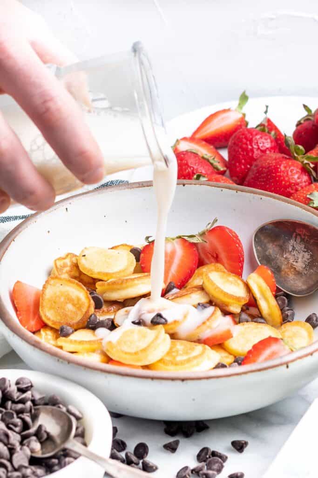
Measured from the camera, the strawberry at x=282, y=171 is 0.618 m away.
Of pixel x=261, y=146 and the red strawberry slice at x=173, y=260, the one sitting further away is pixel x=261, y=146.
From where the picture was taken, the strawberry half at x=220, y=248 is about 0.561 m away.
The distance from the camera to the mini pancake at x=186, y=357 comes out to 0.474 m.
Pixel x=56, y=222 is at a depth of 0.568 m.
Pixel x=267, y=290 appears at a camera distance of 0.532 m.
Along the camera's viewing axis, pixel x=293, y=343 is 0.500 m out.
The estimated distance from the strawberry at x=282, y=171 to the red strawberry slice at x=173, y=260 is 0.109 m.
